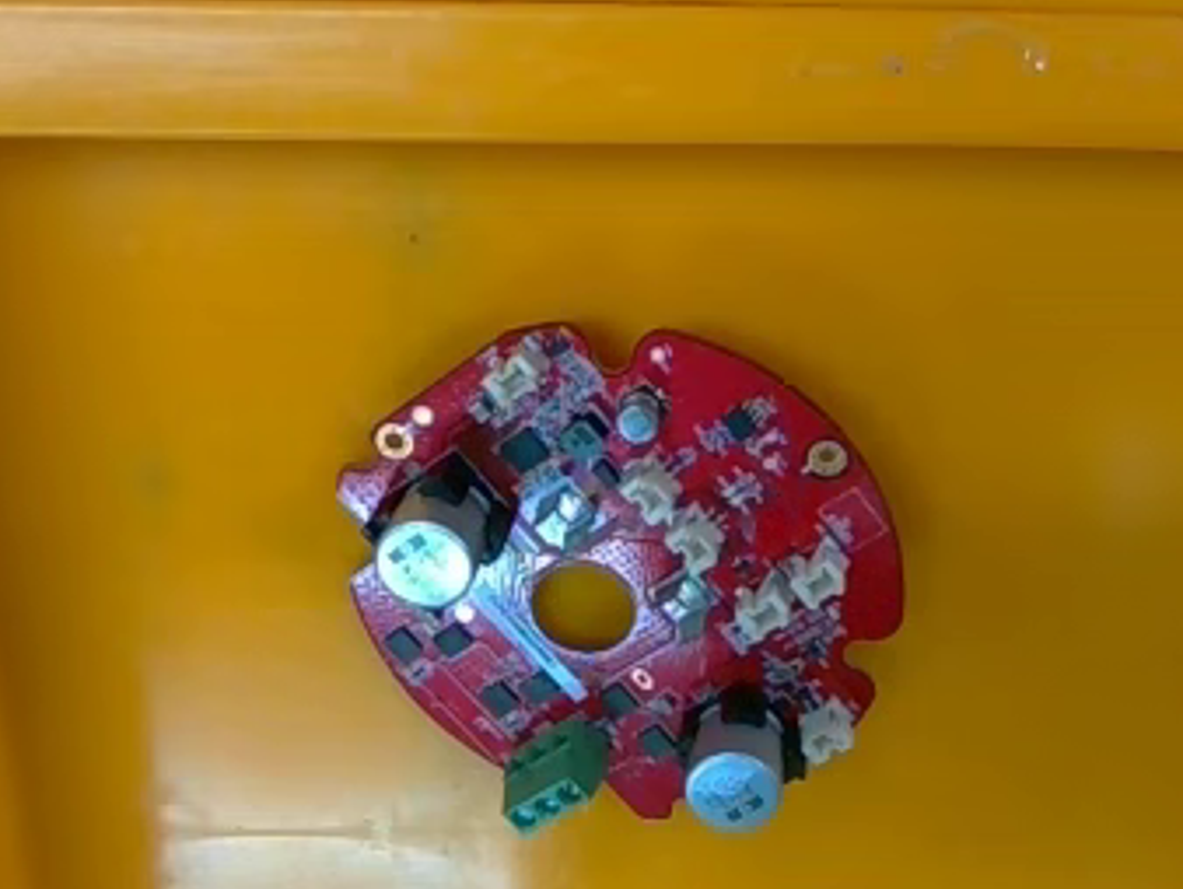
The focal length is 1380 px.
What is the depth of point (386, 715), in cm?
24.5
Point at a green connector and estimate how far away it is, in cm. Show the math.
Location: (554, 771)
Edges: (504, 815), (603, 732)
Span in pixels = sqrt((603 - 504)**2 + (815 - 732)**2) = 129 px
Actual span ~ 2.2 cm
Distance = focal length * actual span / span in pixels = 1380 * 2.2 / 129 = 23.5 cm
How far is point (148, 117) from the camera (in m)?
0.149
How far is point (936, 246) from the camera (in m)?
0.221
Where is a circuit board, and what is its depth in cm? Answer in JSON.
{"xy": [729, 519], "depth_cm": 22.1}
